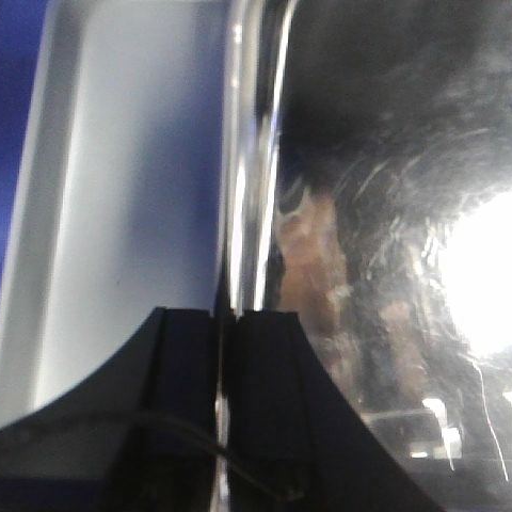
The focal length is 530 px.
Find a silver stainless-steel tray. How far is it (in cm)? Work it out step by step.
Position in the image: (114, 221)
Opposite edges: (16, 203), (215, 231)
Span in pixels = √((215 - 16)² + (231 - 203)²) = 201 px
True span ≈ 6.7 cm
Distance from the camera = focal length × true span / span in pixels = 530 × 6.7 / 201 = 17.7 cm
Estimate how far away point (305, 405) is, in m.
0.081
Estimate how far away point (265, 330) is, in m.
0.103
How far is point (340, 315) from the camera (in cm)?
16.9
